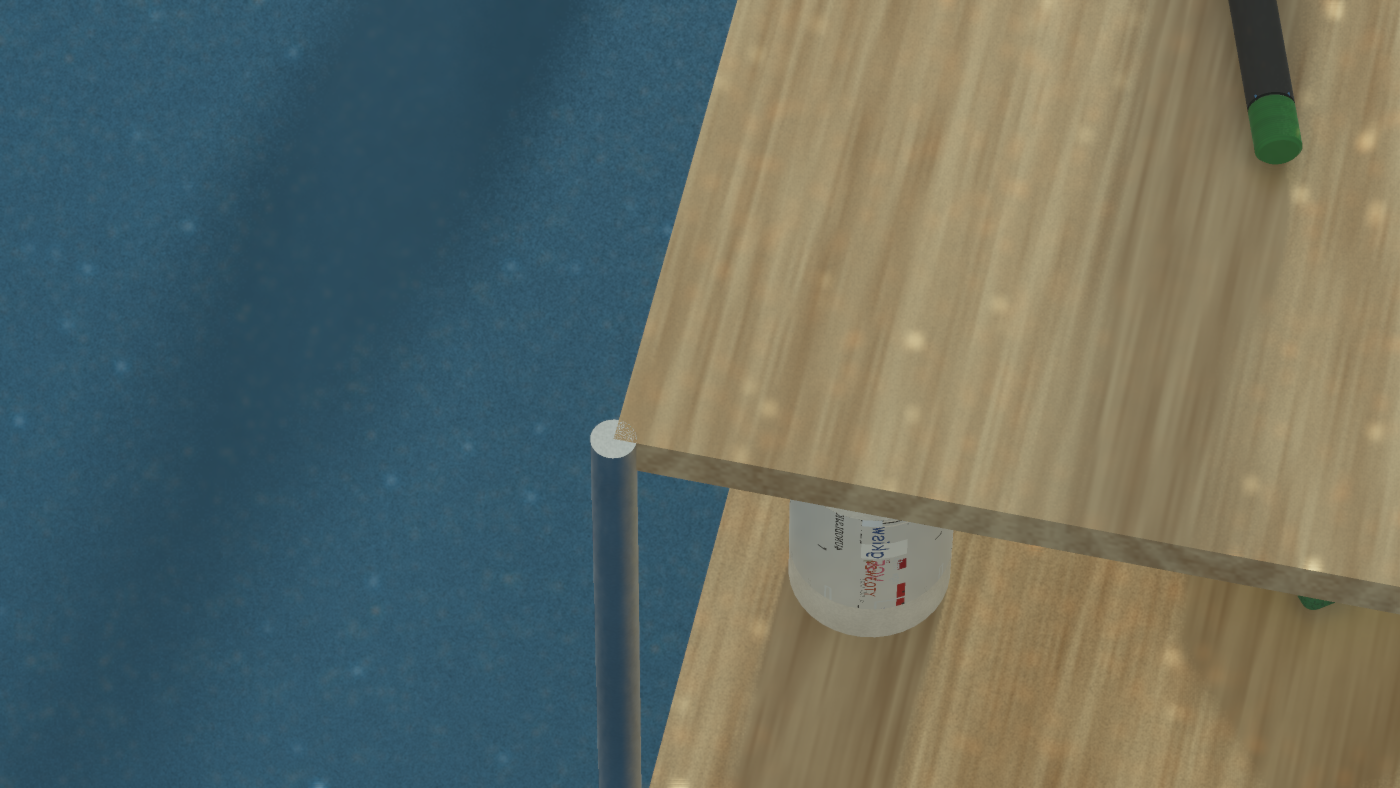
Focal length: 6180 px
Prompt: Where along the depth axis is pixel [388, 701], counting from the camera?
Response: ~2.03 m

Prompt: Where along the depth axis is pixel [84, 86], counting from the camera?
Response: ~2.17 m

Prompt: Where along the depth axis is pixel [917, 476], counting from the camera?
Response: ~1.53 m

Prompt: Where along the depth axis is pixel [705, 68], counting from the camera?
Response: ~2.18 m

